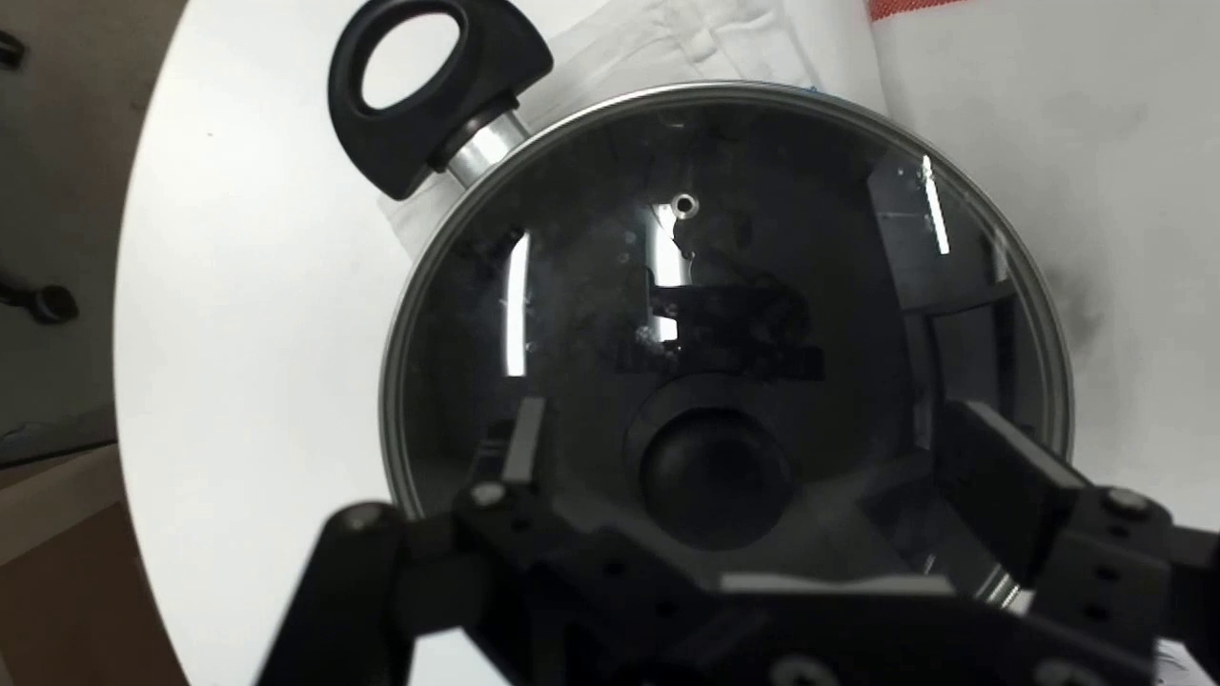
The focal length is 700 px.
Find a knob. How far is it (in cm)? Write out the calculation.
Pixel: (718, 476)
Edge pixels: (673, 431), (758, 538)
Size in pixels = sqrt((758 - 673)**2 + (538 - 431)**2) = 137 px
Actual size ~ 4.1 cm
Depth = focal length * actual size / size in pixels = 700 * 4.1 / 137 = 20.9 cm
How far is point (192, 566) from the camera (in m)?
0.42
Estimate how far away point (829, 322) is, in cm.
23.6
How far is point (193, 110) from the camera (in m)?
0.37
